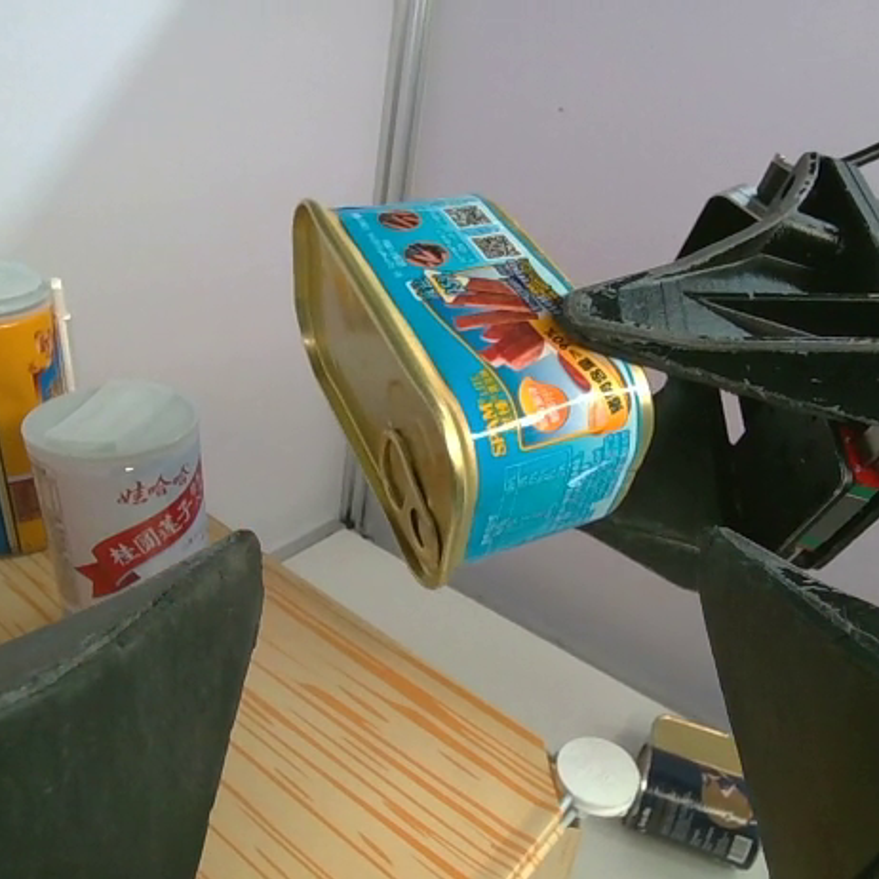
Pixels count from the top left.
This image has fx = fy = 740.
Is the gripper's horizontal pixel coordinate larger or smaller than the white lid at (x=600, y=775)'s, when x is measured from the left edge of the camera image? smaller
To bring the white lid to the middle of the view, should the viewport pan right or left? right
